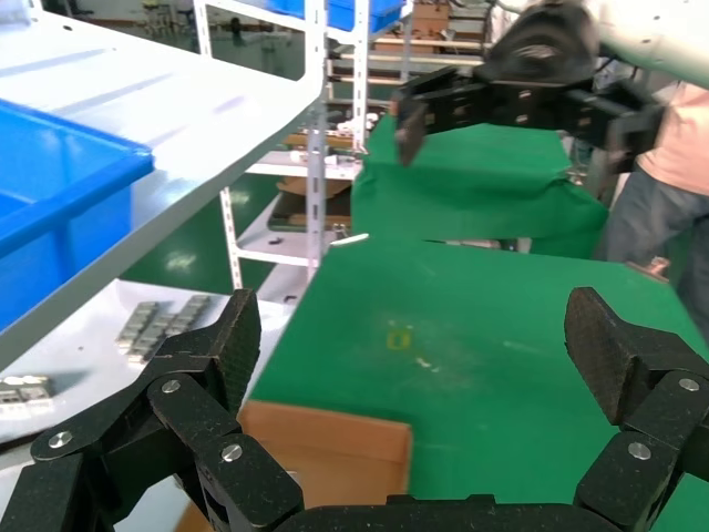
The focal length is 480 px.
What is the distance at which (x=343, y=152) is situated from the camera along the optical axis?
167.0cm

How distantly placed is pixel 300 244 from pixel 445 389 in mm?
1427

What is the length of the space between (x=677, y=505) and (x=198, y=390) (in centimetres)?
56.7

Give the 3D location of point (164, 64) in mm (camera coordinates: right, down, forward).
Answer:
(-269, -286, 698)

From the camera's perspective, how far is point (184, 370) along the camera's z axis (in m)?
0.112

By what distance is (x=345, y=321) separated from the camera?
0.710 metres

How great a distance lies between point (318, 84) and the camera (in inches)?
27.10

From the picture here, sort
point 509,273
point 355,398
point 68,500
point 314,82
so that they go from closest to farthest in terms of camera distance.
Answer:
point 68,500 < point 355,398 < point 314,82 < point 509,273

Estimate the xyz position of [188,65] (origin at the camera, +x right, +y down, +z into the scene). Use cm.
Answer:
(-23.7, -28.7, 70.4)

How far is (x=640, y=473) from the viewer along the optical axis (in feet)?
0.248

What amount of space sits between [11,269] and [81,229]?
0.052 m

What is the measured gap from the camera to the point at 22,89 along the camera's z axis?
1.790 feet

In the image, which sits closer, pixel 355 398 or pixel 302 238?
pixel 355 398

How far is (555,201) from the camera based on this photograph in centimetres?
127.9

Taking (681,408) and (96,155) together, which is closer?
(681,408)

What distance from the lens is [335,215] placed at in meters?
1.846

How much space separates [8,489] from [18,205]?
17.25 inches

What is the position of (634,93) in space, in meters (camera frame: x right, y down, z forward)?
(0.162, -0.100, 0.272)

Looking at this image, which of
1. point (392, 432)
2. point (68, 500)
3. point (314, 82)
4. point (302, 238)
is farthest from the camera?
point (302, 238)

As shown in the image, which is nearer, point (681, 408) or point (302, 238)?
point (681, 408)

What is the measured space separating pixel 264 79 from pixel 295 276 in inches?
58.03

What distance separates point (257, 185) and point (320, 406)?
2438 mm

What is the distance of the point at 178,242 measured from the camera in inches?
93.37
